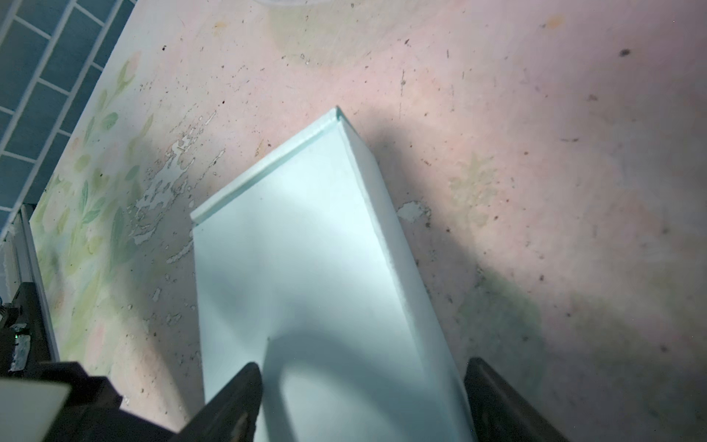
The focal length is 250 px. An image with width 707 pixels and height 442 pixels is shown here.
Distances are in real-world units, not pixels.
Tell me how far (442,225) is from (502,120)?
5.5cm

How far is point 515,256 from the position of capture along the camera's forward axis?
106 millimetres

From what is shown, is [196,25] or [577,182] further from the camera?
[196,25]

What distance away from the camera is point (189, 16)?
0.979 feet

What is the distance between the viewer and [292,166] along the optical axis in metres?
0.110

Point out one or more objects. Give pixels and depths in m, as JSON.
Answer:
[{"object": "paper box", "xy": [298, 268], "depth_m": 0.100}]

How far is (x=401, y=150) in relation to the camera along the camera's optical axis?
0.456ft

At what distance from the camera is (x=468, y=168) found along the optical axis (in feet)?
0.399

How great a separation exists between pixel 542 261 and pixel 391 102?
0.110 metres

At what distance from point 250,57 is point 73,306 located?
321 mm

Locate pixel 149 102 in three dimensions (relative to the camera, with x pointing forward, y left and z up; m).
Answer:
(0.298, 0.251, 0.143)

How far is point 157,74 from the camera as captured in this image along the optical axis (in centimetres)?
30.5

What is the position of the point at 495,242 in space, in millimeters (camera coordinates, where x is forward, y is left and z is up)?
(110, -60, -5)

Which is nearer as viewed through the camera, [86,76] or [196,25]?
[196,25]

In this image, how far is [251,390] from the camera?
0.284ft

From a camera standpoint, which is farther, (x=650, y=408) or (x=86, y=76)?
(x=86, y=76)

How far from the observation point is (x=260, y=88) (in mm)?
208
